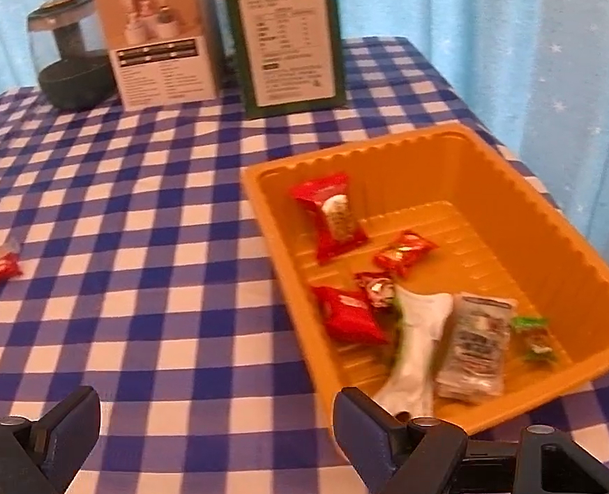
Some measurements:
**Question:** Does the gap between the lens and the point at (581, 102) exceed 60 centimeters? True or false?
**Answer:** True

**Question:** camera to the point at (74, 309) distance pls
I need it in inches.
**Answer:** 16.1 inches

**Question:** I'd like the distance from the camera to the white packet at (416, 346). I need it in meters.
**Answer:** 0.327 meters

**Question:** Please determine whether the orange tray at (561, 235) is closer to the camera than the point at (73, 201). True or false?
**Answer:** True

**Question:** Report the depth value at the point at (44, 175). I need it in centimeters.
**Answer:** 57.1 centimeters

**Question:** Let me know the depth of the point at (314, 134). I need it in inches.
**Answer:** 22.7 inches

